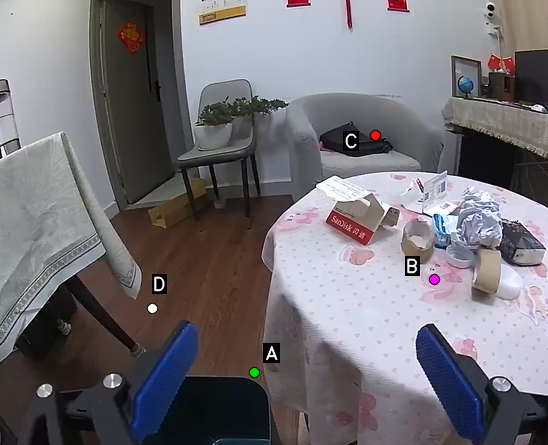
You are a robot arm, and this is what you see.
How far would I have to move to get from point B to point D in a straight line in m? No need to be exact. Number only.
1.06
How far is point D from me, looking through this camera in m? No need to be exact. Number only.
1.00
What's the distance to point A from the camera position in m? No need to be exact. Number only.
0.70
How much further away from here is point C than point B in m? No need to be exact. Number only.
1.21
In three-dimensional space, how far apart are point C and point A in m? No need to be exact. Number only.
1.34
